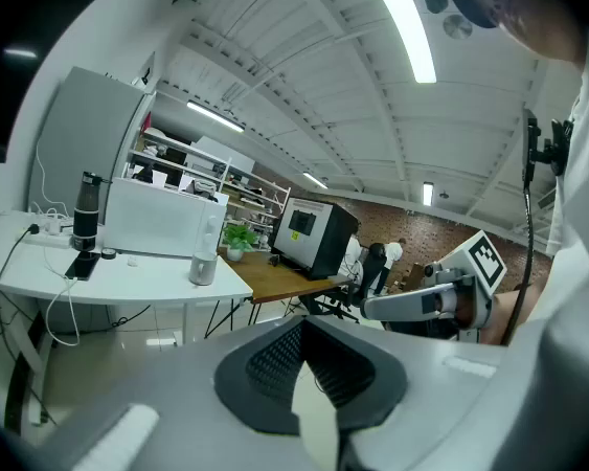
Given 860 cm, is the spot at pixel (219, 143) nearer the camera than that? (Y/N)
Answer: Y
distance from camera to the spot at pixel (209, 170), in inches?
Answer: 152.6
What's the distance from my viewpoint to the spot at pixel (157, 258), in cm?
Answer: 49.7
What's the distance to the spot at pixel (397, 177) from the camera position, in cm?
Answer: 333.8
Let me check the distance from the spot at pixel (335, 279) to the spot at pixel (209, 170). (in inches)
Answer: 171.1
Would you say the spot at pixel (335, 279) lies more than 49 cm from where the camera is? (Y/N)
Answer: Y
